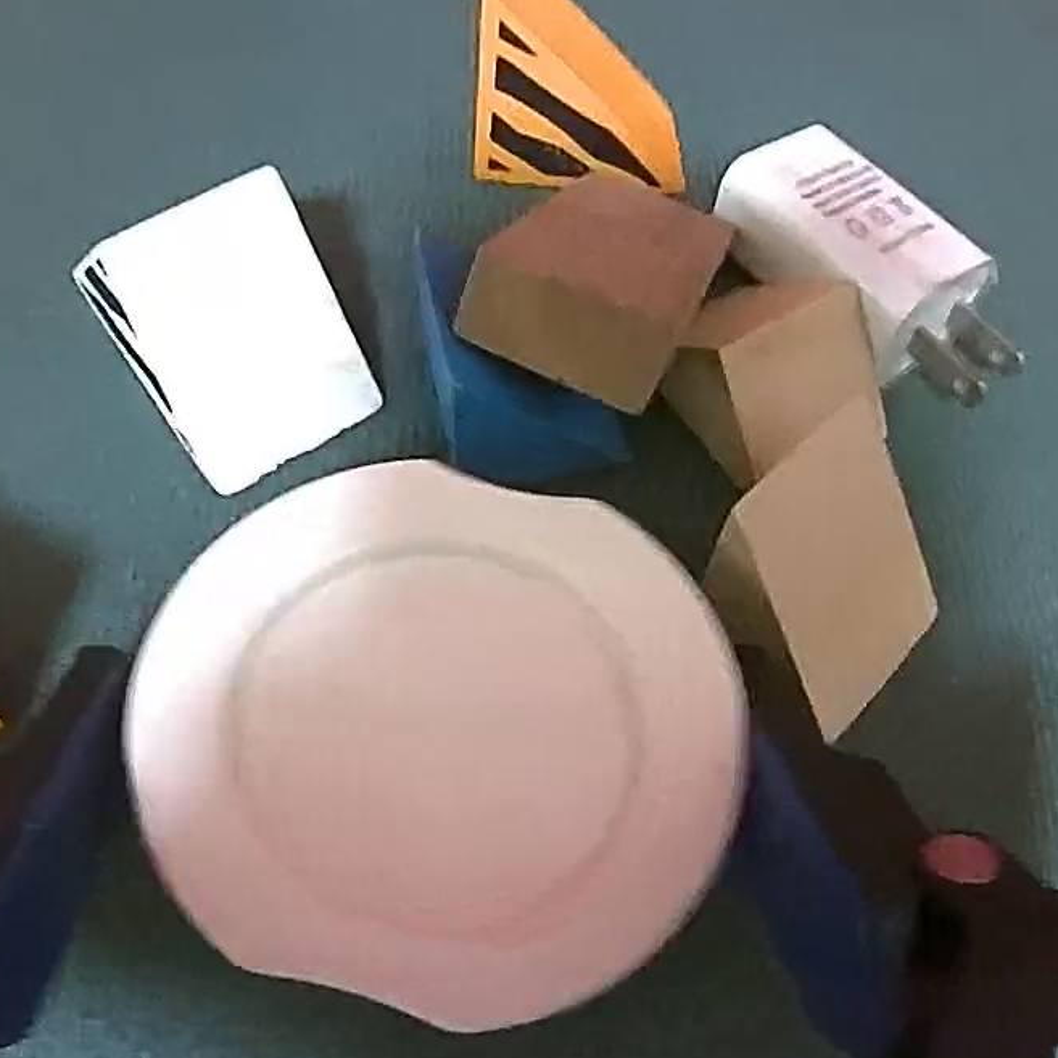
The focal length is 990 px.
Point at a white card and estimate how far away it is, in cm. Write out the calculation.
Location: (237, 322)
Edge pixels: (167, 209), (293, 461)
Span in pixels = √((293 - 167)² + (461 - 209)²) = 282 px
True span ≈ 4.1 cm
Distance = focal length × true span / span in pixels = 990 × 4.1 / 282 = 14.4 cm
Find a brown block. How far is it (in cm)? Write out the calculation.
Location: (590, 290)
Edge pixels: (491, 231), (694, 330)
Span in pixels = √((694 - 491)² + (330 - 231)²) = 226 px
True span ≈ 2.9 cm
Distance = focal length × true span / span in pixels = 990 × 2.9 / 226 = 12.7 cm
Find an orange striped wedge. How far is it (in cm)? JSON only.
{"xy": [557, 73], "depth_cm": 16.5}
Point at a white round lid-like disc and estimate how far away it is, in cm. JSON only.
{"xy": [437, 749], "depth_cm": 9.8}
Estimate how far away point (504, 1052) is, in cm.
9.6
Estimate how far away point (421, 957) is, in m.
0.087
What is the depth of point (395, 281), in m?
0.170
